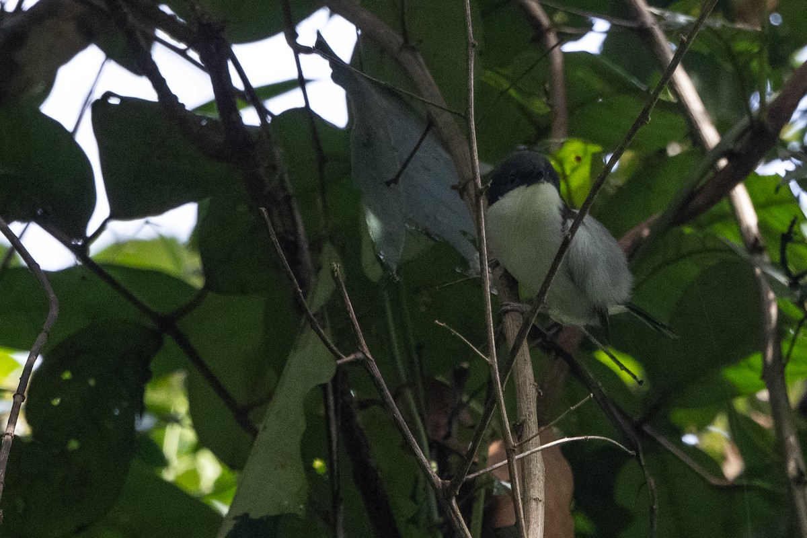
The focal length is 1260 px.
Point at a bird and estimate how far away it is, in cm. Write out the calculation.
Location: (541, 238)
Endpoints: (493, 170), (668, 335)
Size in pixels = sqrt((668 - 493)**2 + (335 - 170)**2) = 241 px
Physical size ~ 9.9 cm
Distance = focal length * physical size / size in pixels = 1260 * 9.9 / 241 = 51.8 cm
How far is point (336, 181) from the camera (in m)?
0.541
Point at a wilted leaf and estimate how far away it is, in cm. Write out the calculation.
Location: (416, 179)
Endpoints: (321, 40), (471, 266)
Size in pixels = sqrt((471 - 321)**2 + (266 - 40)**2) = 271 px
Physical size ~ 10.1 cm
Distance = focal length * physical size / size in pixels = 1260 * 10.1 / 271 = 47.0 cm
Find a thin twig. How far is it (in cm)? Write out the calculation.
Location: (163, 327)
Endpoints: (45, 227), (257, 429)
Size in pixels = sqrt((257 - 45)**2 + (429 - 227)**2) = 293 px
Physical size ~ 12.4 cm
Distance = focal length * physical size / size in pixels = 1260 * 12.4 / 293 = 53.3 cm
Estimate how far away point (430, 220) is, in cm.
46.9
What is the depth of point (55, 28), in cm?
54.1
